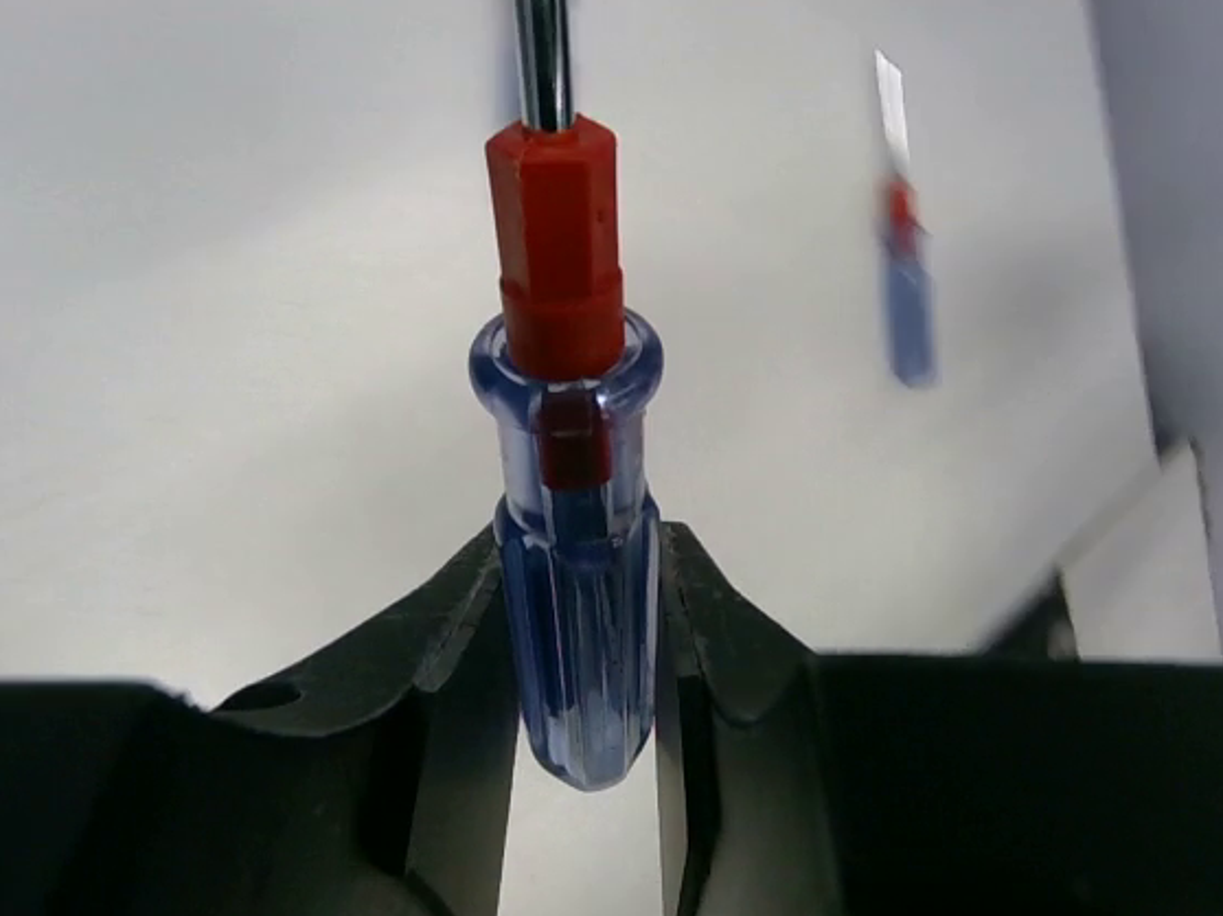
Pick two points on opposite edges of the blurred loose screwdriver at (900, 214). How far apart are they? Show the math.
Actual size ≈ 16.6 cm
Endpoints: (889, 59), (914, 387)
Size in pixels = √((914 − 889)² + (387 − 59)²) = 329 px
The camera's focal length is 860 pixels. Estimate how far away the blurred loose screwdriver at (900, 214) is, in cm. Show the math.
Distance from the camera = focal length × actual size ÷ size in pixels = 860 × 16.6 ÷ 329 = 43.4 cm
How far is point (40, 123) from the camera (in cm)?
24.3
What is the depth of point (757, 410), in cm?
40.0
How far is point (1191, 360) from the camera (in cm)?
60.9
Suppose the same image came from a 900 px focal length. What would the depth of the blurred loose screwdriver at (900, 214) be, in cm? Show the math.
Distance from the camera = focal length × actual size ÷ size in pixels = 900 × 16.6 ÷ 329 = 45.4 cm
